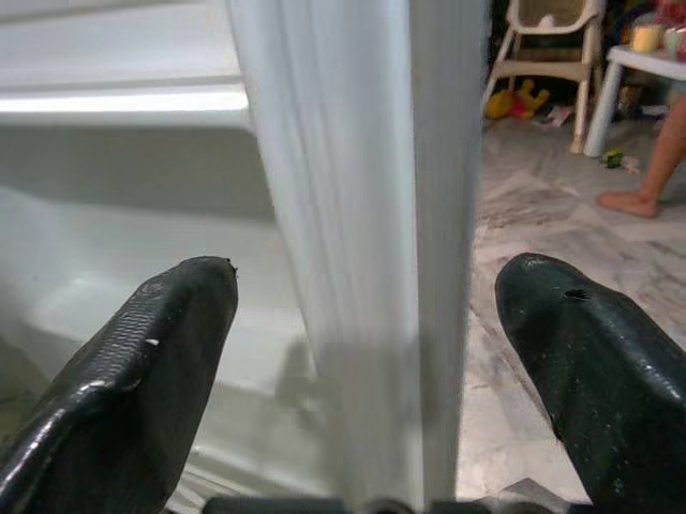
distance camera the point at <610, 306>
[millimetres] The depth of the point at <610, 306> is 72 millimetres.
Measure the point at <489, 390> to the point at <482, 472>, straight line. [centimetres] Between the point at <489, 390> and the point at <482, 472>, the distance is 19.4 centimetres.
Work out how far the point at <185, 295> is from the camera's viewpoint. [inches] Measured from the camera, the point at <185, 295> is 3.0 inches away.
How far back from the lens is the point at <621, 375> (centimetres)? From the viewpoint of this photo, the point at <621, 375> is 6.3 centimetres away.
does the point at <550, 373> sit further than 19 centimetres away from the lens No
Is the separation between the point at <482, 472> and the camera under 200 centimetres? Yes
